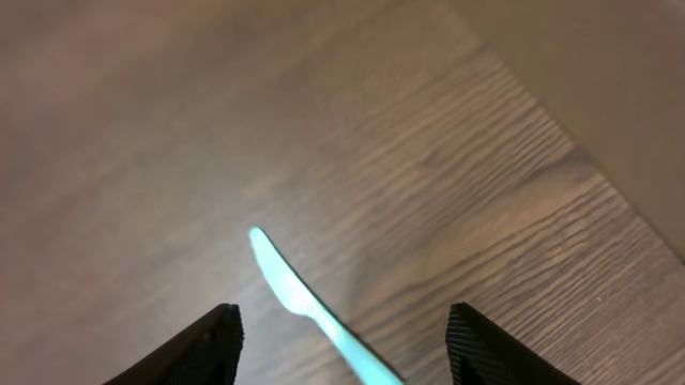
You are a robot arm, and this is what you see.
What lateral correction lines the TCP up with the white plastic knife? -> Left: 0.034m
remaining gripper advance to the white plastic knife? -> 0.139m
